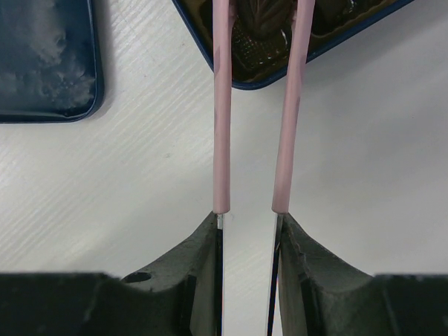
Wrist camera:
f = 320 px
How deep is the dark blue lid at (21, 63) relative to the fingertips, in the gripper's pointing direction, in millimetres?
111
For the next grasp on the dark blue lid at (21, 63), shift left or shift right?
left
